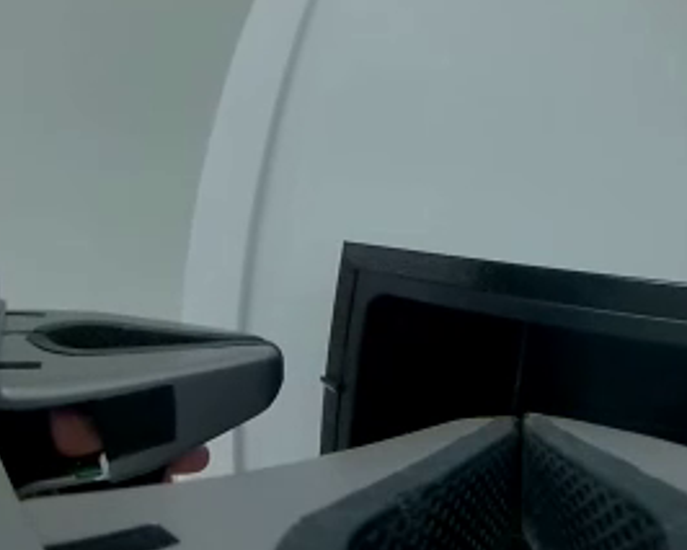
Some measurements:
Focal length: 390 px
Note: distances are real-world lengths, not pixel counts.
Pixel (x=225, y=29) and pixel (x=670, y=114) sit about 1190 millimetres from each other.
Pixel (x=652, y=272) and pixel (x=280, y=189) sit about 833 millimetres from each other.
Pixel (x=184, y=24) and pixel (x=187, y=140) sit about 306 millimetres from each other.
In camera coordinates, pixel (x=652, y=272) has a depth of 716 millimetres.
From the viewpoint of this photo, pixel (x=409, y=50) is 718 millimetres away.
Comparing pixel (x=184, y=24) and pixel (x=280, y=189), the more distant object is pixel (x=184, y=24).
